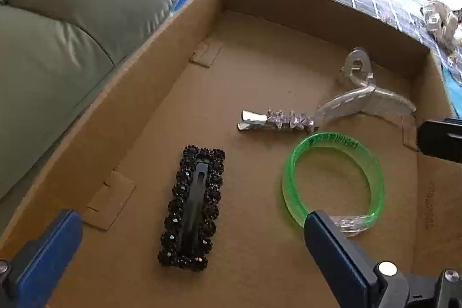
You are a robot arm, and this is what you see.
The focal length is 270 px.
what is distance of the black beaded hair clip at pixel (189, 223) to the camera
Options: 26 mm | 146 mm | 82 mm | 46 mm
146 mm
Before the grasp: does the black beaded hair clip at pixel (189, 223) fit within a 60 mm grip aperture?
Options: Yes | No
Yes
